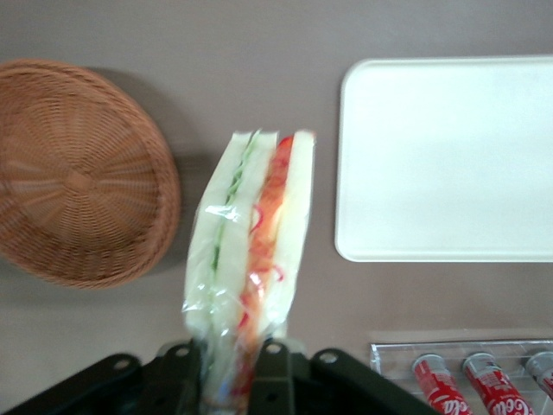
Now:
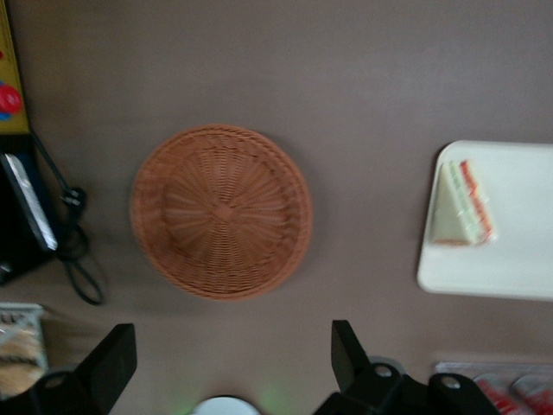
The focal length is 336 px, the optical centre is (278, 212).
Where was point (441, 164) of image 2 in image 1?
[348, 95]
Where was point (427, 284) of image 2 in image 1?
[345, 251]
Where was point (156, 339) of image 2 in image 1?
[43, 333]
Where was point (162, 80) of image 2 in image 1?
out of view
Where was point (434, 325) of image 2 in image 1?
[363, 301]
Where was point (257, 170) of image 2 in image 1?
[106, 122]
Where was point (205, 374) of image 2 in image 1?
hidden
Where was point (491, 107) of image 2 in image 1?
[408, 7]
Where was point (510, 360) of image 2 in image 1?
[457, 335]
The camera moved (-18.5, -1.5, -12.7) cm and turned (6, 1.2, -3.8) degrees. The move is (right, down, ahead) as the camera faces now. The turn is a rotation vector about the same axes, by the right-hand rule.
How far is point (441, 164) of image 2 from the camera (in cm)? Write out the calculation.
Same point in image 1: (348, 95)
Lens distortion: small
With the camera's turn undone = (348, 95) rotated by (-6, -1.2, 3.8) degrees = (345, 138)
Disparity in x = 345 − 441 = -96 px
Pixels from centre = 345 − 278 = 67 px
Depth = (focal length × move right − pixels from centre × move ahead) / disparity = (336 × (-18.5) − 67 × (-12.7)) / (-96) = (-6216 − (-850.9)) / (-96) = -5365.1 / (-96) = 55.9 cm
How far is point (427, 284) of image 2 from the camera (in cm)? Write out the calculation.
Same point in image 1: (345, 251)
Lens distortion: small
With the camera's turn undone = (345, 251) rotated by (-6, -1.2, 3.8) degrees = (335, 291)
Disparity in x = 335 − 427 = -92 px
Pixels from centre = 335 − 278 = 57 px
Depth = (focal length × move right − pixels from centre × move ahead) / disparity = (336 × (-18.5) − 57 × (-12.7)) / (-92) = (-6216 − (-723.9)) / (-92) = -5492.1 / (-92) = 59.7 cm
